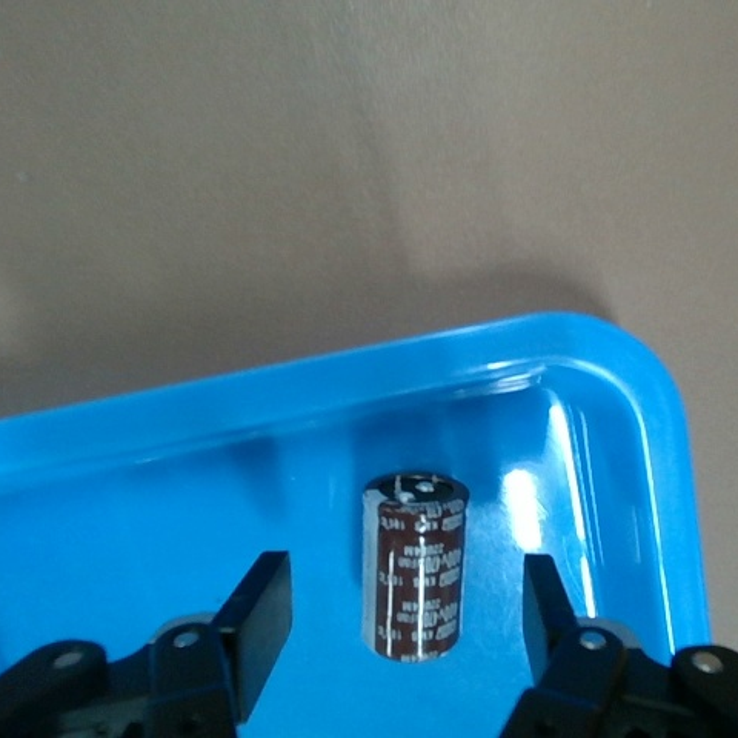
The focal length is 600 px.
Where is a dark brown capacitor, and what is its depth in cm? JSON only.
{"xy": [418, 568], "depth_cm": 16.1}
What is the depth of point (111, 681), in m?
0.107
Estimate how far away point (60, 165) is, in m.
0.166
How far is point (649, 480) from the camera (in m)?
0.157
